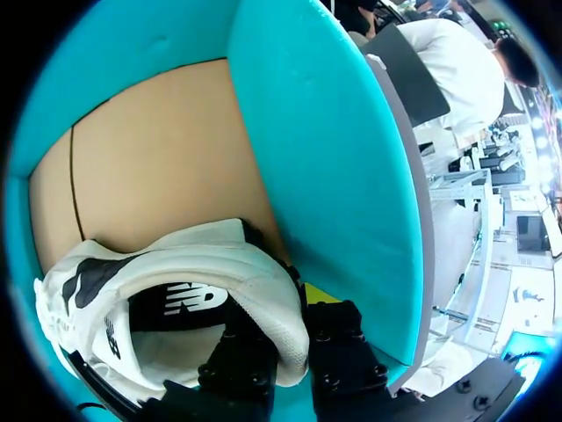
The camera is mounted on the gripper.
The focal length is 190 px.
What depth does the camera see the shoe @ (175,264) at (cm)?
6.8 centimetres
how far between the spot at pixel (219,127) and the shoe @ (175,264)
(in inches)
5.2 inches
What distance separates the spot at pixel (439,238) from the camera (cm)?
176.6 centimetres
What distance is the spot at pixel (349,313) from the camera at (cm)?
7.5 centimetres
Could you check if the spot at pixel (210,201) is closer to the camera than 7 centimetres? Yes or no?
no
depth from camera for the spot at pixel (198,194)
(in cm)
14.5 centimetres
